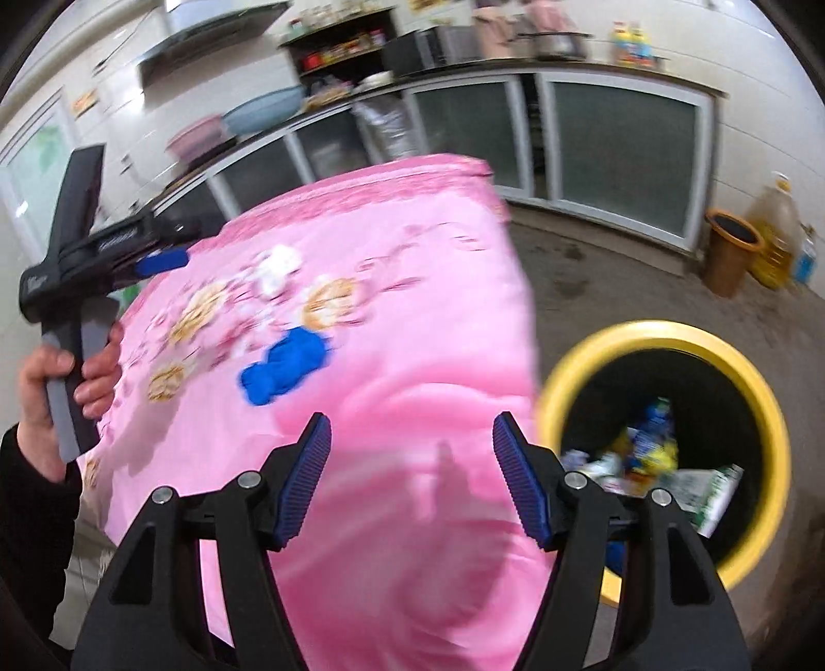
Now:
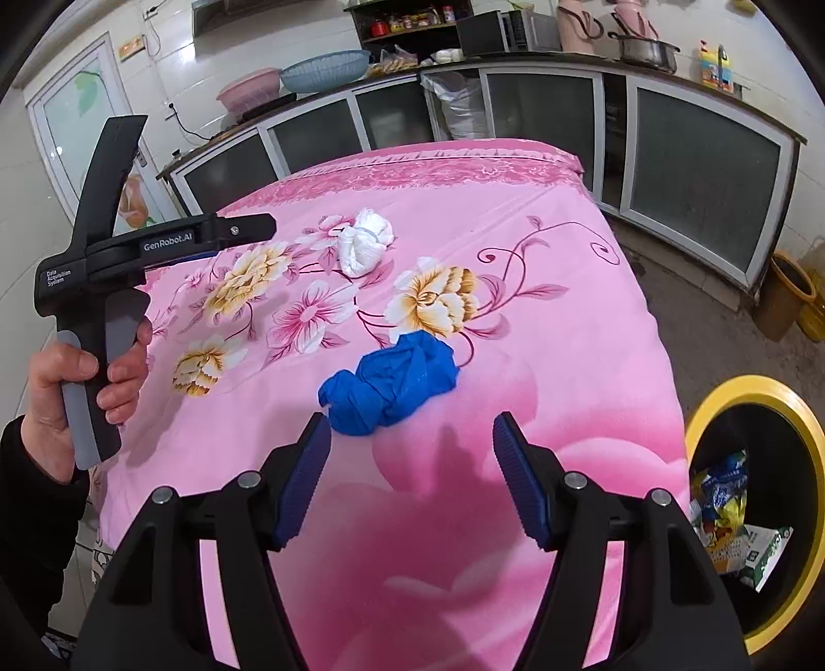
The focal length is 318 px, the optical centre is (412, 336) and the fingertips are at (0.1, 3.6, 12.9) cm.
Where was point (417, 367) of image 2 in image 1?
[293, 351]
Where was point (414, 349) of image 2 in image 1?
[292, 338]
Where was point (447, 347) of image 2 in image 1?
[320, 336]
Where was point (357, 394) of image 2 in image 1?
[261, 377]
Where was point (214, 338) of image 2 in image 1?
[175, 360]
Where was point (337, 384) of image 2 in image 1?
[250, 372]
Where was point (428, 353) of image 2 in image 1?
[300, 341]
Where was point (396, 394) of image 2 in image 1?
[281, 371]
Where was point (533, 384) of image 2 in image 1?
[384, 352]
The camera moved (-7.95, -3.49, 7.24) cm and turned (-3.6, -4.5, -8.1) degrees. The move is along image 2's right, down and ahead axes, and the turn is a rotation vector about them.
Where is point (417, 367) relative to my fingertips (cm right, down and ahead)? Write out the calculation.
Match in image 1: (293, 351)
Lens distortion: too large to triangulate
Depth by eye ≈ 18.3 cm
Right of the camera = (x − centre x) × depth ÷ focal length = (417 − 412) × 18.3 ÷ 318 = 0.3 cm
Down from the camera = (y − centre y) × depth ÷ focal length = (367 − 336) × 18.3 ÷ 318 = 1.8 cm
From the fingertips = (right, down, depth) − fingertips = (0.3, 1.8, 18.3) − (0.1, 3.6, 12.9) = (0.2, -1.8, 5.4) cm
Between the fingers? no
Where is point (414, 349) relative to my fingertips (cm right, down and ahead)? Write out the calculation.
Match in image 1: (292, 338)
Lens distortion: too large to triangulate
Depth by eye ≈ 18.9 cm
Right of the camera = (x − centre x) × depth ÷ focal length = (414 − 412) × 18.9 ÷ 318 = 0.1 cm
Down from the camera = (y − centre y) × depth ÷ focal length = (349 − 336) × 18.9 ÷ 318 = 0.8 cm
From the fingertips = (right, down, depth) − fingertips = (0.1, 0.8, 18.9) − (0.1, 3.6, 12.9) = (0.0, -2.8, 6.0) cm
Between the fingers? no
